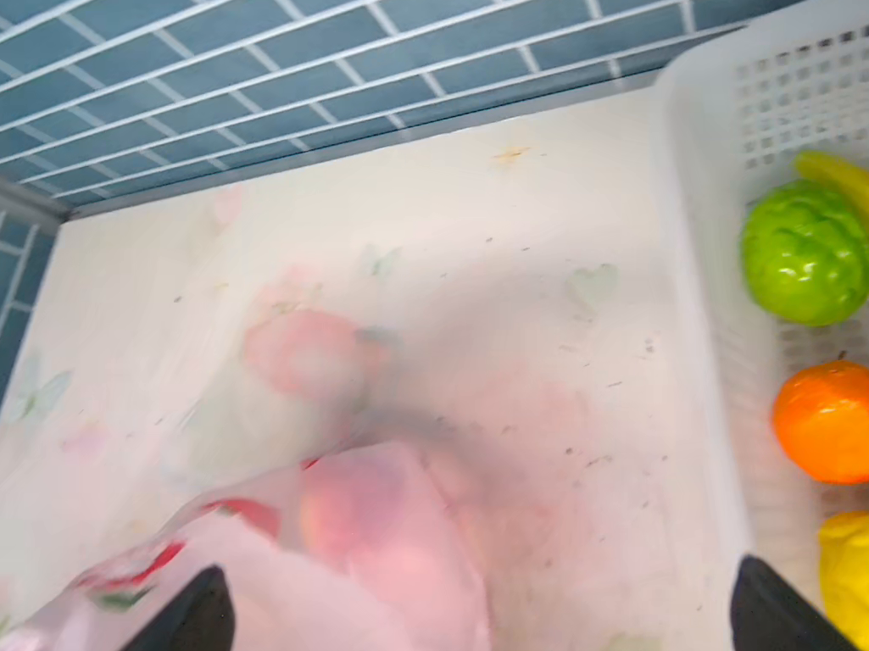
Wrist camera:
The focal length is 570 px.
> Left or right: which way must the jaws travel to line up with the bumpy light green toy fruit seen at (811, 260)?
Right.
> Project the fingertip-to-bumpy light green toy fruit seen at (811, 260) vector onto the approach axis: how long is it?
20.2 cm.
